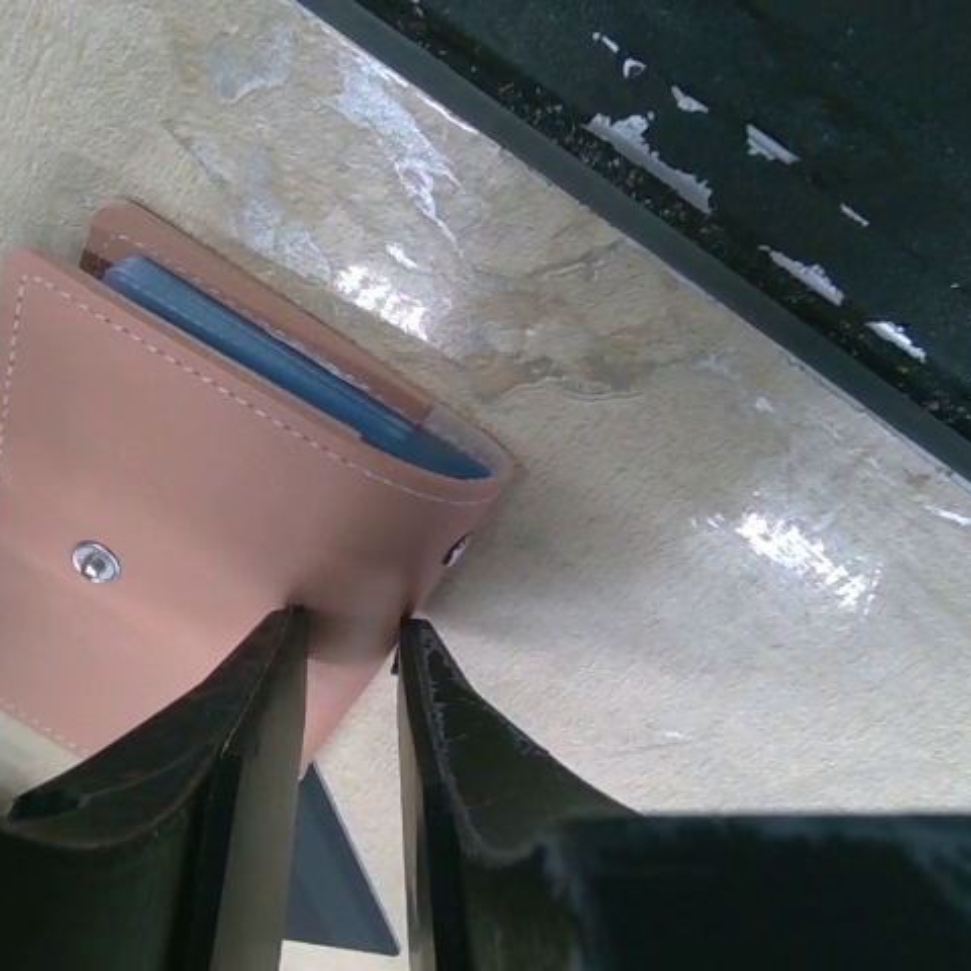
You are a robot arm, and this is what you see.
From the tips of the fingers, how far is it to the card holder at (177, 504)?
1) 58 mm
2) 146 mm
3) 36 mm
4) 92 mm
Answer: 3
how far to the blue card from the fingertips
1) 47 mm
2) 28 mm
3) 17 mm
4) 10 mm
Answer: 1
